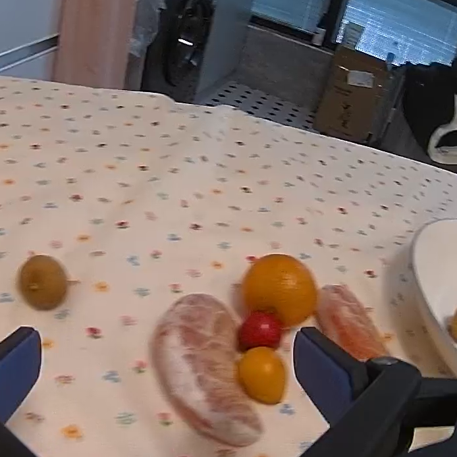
1. To stop the brown-green round fruit at pixel (41, 276) from being pushed sideways into the small red round fruit at pixel (260, 330), which side of the brown-green round fruit at pixel (41, 276) should a stopper go on, left or right, as the camera sees it?
Right
2. Shifting my gaze from the whole round orange at pixel (278, 285) to the brown-green round fruit at pixel (41, 276) in this shot, do my eyes move right or left?
Left
